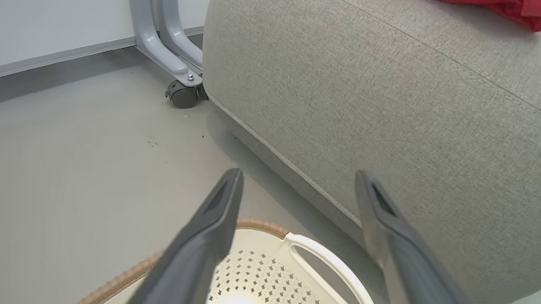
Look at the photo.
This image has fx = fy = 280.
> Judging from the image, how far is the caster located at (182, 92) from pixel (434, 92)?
Close to 49.9 cm.
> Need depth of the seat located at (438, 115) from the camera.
About 24.0 cm from the camera.
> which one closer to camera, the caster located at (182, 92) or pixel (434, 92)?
Pixel (434, 92) is the nearer one.
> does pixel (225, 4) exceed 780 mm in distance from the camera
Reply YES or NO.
NO.
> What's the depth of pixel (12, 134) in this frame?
50.3 cm or so.
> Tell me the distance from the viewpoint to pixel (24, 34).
Maybe 50.7 cm.
